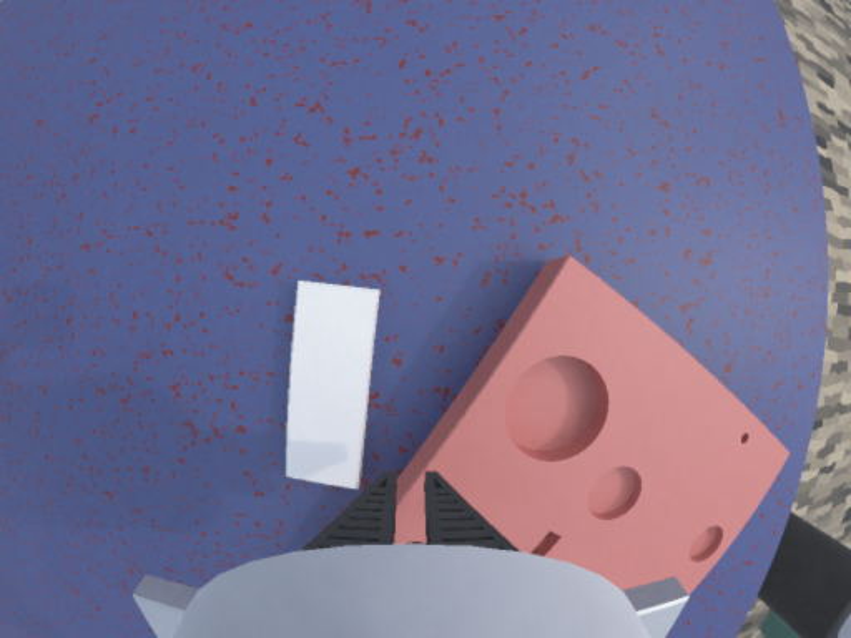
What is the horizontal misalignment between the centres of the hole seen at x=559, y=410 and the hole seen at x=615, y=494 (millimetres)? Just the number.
37

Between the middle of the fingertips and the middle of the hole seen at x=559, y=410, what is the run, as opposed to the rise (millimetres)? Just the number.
45

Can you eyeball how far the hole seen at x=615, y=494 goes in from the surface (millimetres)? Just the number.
5

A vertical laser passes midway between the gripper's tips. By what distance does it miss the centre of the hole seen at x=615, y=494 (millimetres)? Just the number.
66

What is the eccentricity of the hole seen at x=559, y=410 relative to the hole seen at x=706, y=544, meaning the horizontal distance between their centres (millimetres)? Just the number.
94

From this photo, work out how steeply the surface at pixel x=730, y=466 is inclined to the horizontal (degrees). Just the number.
0

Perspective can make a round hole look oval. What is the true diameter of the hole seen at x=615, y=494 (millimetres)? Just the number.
20

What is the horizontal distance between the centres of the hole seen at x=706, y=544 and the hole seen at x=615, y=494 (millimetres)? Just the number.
58

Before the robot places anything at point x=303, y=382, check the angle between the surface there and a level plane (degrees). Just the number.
0

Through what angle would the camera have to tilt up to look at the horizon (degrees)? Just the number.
86

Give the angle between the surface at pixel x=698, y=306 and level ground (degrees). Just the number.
0

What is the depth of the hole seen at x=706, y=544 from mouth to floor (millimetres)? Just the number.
5

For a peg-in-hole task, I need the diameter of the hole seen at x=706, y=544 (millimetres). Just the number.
17

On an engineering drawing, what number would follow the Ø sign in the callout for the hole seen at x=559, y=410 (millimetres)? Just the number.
32

